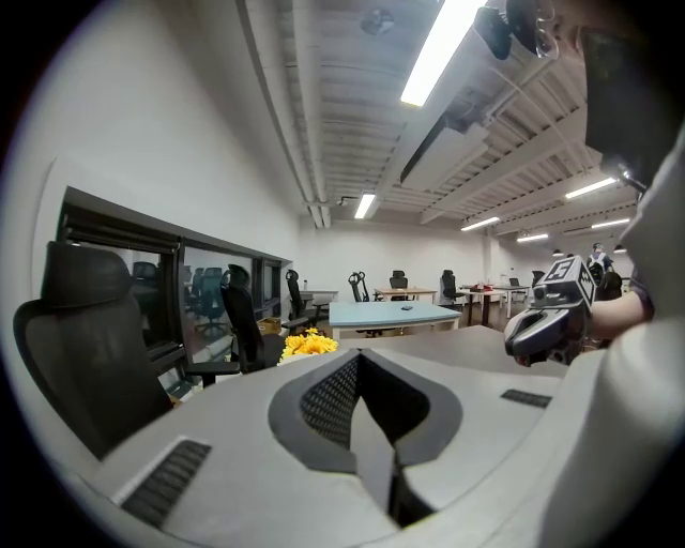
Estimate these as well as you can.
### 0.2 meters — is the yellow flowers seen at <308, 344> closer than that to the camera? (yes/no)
no

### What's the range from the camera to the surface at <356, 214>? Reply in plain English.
It's about 3.30 meters away.

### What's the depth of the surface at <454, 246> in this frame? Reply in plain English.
Somewhere near 4.68 meters.

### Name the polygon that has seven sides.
A heptagon

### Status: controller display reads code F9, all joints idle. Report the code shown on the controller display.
The controller display reads code F9.

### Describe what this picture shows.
A fisheye view of an office with black chairs along a wall of windows, several tables, yellow flowers, and part of a person and a handheld device on the right.

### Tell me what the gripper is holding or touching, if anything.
The gripper does not appear to be holding anything.

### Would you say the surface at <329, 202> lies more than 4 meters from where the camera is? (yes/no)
no

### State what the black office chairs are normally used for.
Sitting at a desk

